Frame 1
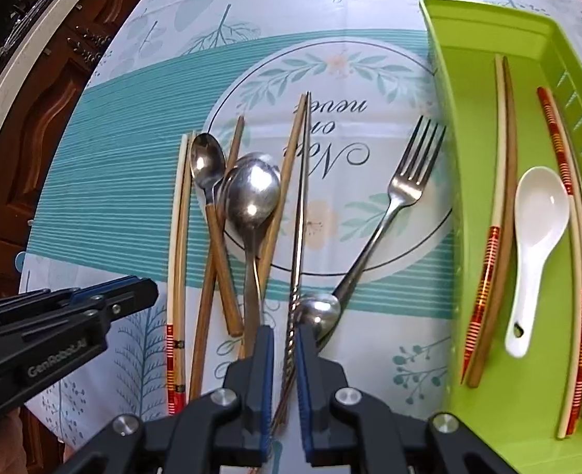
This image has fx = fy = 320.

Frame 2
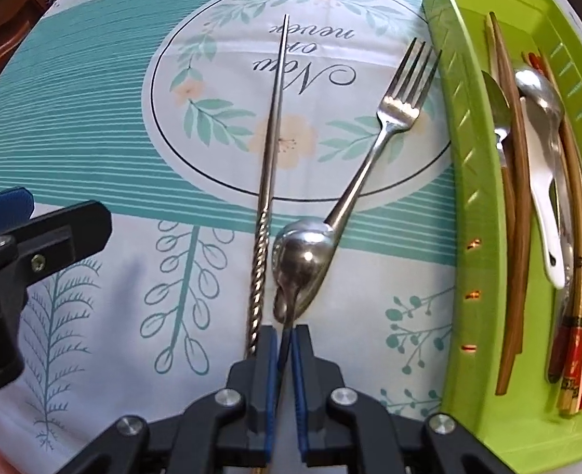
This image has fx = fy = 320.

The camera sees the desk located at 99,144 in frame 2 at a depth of 16 cm.
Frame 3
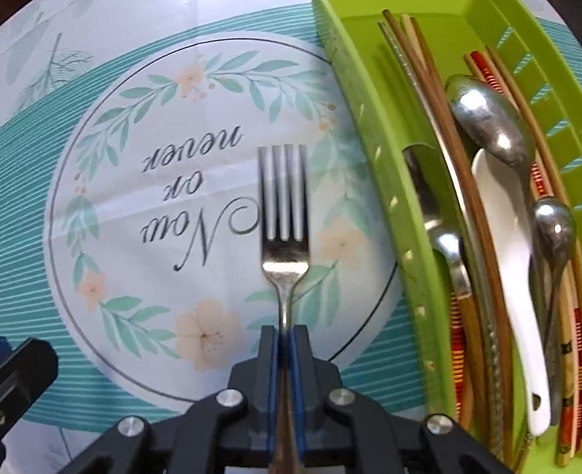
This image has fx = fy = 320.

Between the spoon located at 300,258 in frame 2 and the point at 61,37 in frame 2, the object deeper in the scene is the point at 61,37 in frame 2.
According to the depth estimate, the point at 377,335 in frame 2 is 13 cm from the camera.
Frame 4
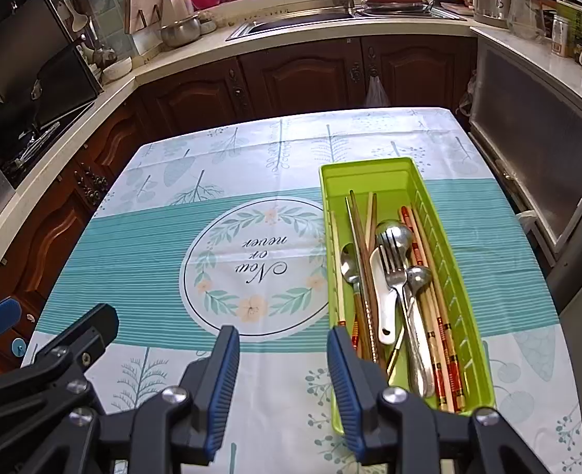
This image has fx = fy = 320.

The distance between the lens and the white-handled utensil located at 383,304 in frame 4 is 27 cm.
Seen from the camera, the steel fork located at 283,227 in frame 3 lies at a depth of 13 cm.
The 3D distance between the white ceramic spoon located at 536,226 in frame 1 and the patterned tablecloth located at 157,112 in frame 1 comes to 32 cm.
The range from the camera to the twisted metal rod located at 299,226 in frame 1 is 19 cm.
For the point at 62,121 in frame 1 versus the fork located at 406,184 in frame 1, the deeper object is the point at 62,121 in frame 1.
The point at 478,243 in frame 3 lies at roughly 11 cm from the camera.
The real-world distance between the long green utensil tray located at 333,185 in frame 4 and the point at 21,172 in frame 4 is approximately 69 cm.
